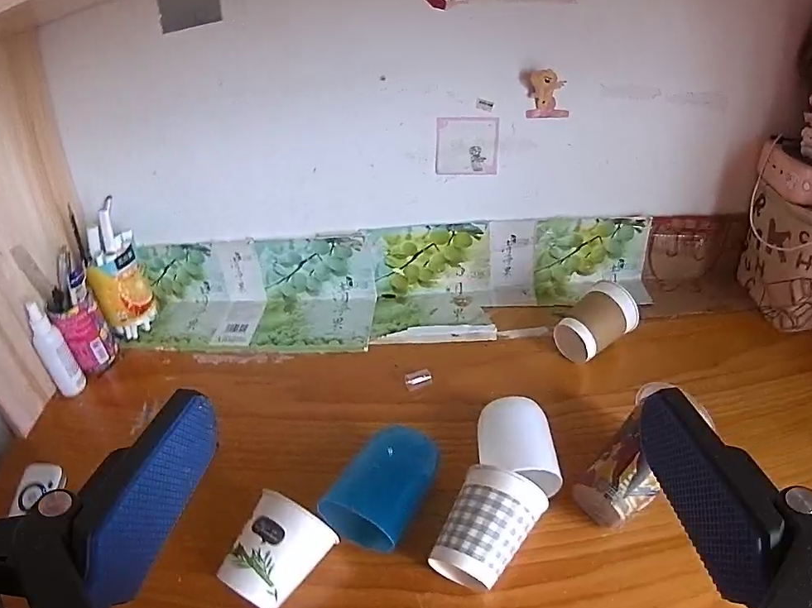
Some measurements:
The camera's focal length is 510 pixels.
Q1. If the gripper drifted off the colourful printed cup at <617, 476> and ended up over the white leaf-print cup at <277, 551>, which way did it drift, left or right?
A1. left

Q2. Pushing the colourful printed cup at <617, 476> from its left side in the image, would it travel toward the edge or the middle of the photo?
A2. the edge

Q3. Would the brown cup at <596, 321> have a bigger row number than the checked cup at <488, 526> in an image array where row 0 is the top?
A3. no

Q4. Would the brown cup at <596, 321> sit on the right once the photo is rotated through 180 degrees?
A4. no

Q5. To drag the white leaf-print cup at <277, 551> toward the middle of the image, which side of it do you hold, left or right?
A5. right

